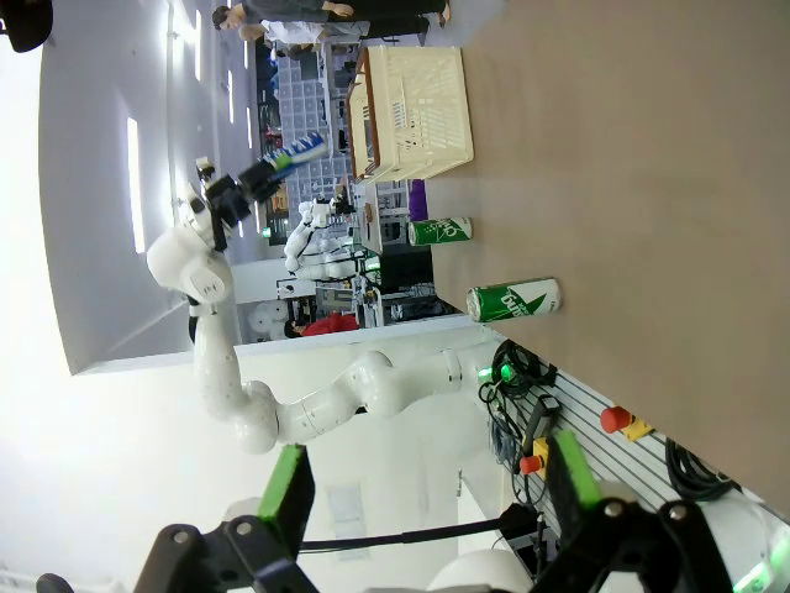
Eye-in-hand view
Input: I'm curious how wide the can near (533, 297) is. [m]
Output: about 0.048 m
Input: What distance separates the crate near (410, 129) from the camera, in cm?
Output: about 83.5 cm
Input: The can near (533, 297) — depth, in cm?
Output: about 61.9 cm
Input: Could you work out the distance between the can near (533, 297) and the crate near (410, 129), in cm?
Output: about 43.4 cm
